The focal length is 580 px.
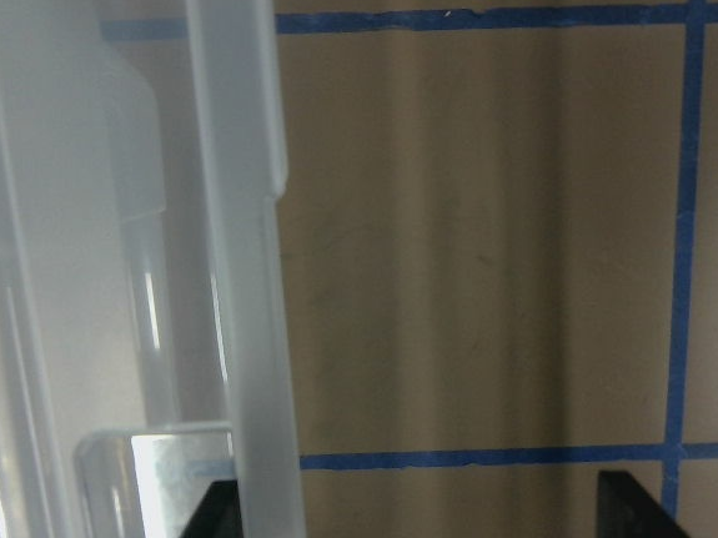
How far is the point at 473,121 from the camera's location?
0.305m

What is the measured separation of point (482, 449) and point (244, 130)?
0.857ft

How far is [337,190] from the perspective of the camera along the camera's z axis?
312 mm

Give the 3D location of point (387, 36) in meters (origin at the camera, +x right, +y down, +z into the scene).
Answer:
(0.015, -0.119, 0.299)

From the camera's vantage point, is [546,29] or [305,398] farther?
[305,398]

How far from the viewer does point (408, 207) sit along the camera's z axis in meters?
0.313

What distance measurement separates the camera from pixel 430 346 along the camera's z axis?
324 mm

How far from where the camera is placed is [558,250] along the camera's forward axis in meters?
0.314

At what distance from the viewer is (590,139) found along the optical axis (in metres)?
0.305

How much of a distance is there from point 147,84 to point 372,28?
0.385 ft

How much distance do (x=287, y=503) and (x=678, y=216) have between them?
26.8 centimetres

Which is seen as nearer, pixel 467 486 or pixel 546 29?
pixel 546 29

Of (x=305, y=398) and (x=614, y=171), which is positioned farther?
(x=305, y=398)

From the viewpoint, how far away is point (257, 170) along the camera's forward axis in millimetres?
133

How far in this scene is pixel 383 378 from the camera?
1.076 ft

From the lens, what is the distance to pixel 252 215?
0.133m

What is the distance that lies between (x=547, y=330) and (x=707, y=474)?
13.2 centimetres

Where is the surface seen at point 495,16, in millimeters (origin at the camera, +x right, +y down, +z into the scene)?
(69, -129, 296)

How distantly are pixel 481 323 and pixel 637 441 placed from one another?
116mm

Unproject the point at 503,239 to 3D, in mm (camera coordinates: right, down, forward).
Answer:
(79, -16, 314)

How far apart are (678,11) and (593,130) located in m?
0.072
